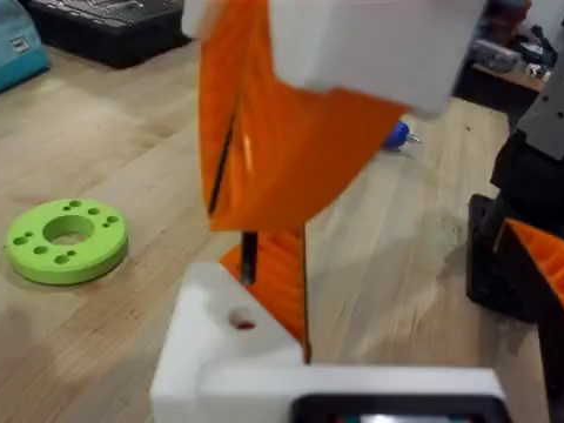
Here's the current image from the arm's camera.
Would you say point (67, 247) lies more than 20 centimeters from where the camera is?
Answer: Yes
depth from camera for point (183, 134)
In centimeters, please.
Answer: Approximately 55.3 centimeters
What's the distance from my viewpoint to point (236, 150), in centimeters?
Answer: Approximately 12.3 centimeters
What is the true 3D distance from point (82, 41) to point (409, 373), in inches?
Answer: Approximately 28.0 inches
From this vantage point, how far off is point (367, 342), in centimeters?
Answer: Approximately 34.7 centimeters
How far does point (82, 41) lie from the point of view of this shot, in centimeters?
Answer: Approximately 66.0 centimeters
